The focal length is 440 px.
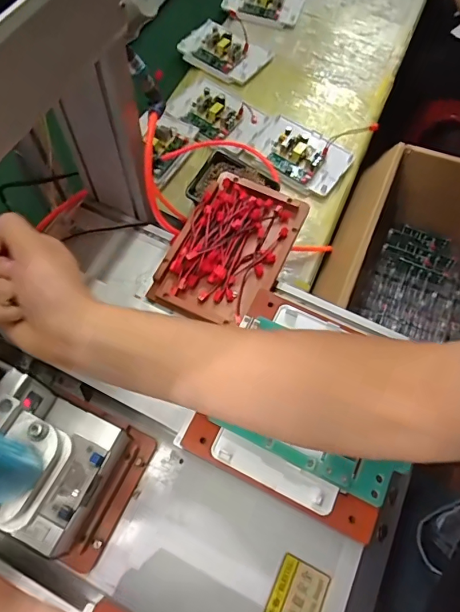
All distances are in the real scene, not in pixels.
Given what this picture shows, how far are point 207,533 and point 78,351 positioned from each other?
272 mm

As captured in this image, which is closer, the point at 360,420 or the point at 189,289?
the point at 360,420

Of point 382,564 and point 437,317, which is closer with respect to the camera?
point 382,564

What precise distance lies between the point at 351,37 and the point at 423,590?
1086 mm

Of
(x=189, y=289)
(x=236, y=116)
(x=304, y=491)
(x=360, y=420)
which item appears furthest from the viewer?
(x=236, y=116)

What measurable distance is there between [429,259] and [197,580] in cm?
74.6

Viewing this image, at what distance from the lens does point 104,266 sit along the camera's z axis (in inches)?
23.48

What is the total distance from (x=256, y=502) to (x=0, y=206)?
1.773ft

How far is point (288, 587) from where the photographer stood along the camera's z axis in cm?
46.6

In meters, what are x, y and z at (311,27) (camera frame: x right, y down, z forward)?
(0.197, -0.678, 1.050)

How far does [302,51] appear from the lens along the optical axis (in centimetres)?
100.4

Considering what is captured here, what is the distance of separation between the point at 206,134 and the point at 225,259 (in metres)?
0.391

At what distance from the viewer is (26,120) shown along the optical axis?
1.562 ft

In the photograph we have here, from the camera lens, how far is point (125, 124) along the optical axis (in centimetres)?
48.7

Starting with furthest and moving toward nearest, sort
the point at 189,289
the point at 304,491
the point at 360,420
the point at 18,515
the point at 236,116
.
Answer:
the point at 236,116 → the point at 189,289 → the point at 304,491 → the point at 360,420 → the point at 18,515

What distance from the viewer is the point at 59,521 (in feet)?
1.341

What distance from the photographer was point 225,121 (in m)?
0.871

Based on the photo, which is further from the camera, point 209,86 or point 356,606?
point 209,86

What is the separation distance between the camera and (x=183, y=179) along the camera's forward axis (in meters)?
0.846

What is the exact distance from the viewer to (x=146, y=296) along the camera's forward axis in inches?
22.86

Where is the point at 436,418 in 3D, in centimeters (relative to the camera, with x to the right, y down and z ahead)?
(13.9, 7.5, 30.5)

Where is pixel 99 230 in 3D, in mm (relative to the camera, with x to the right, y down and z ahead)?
(-187, -109, 630)

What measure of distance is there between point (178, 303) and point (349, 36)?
2.821ft
